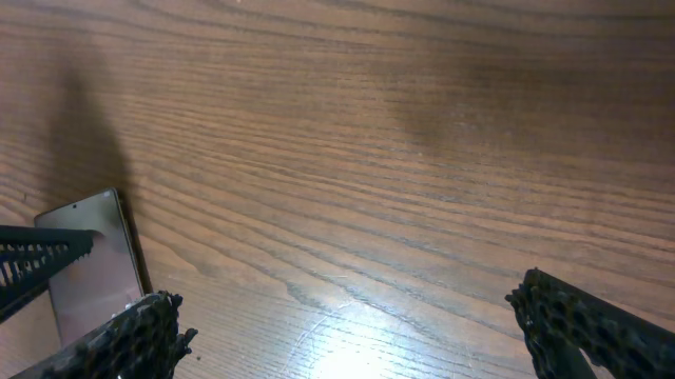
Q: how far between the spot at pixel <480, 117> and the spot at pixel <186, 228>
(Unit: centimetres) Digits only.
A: 24.0
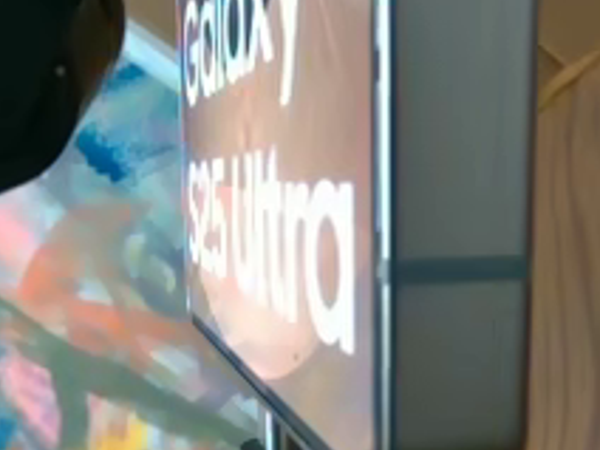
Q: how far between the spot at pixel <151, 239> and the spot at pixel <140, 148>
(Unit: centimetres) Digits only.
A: 11.7
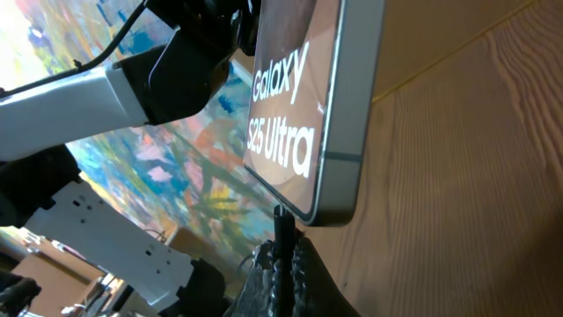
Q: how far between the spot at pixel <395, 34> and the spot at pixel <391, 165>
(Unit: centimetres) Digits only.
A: 30.9
